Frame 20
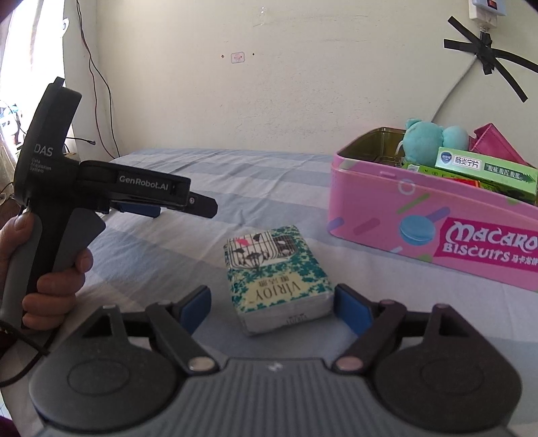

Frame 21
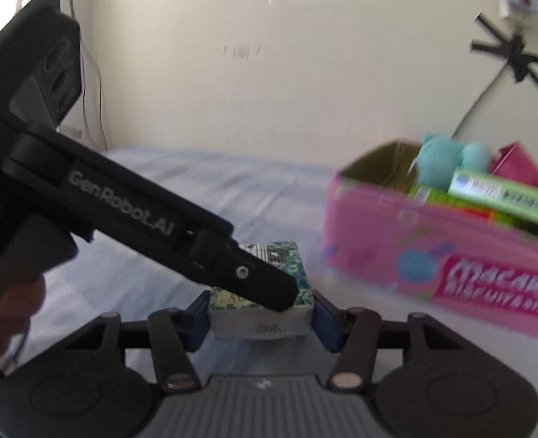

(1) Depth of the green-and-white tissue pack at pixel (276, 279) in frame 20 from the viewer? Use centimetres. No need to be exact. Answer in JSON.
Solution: {"value_cm": 14}
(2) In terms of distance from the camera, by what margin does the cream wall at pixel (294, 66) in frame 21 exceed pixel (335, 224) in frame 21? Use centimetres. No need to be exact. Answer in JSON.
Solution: {"value_cm": 24}
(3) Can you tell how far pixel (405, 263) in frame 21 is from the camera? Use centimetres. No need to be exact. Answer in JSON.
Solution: {"value_cm": 18}
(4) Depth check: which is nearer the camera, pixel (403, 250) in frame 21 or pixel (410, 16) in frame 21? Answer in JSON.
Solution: {"value": "pixel (403, 250) in frame 21"}
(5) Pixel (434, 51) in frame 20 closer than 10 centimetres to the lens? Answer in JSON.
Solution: {"value": false}
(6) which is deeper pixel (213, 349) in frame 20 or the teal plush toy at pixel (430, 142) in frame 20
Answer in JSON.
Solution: {"value": "teal plush toy at pixel (430, 142) in frame 20"}
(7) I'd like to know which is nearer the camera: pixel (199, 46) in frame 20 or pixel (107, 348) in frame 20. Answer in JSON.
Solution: {"value": "pixel (107, 348) in frame 20"}
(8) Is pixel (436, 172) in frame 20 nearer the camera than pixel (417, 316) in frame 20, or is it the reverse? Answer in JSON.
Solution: {"value": "pixel (417, 316) in frame 20"}
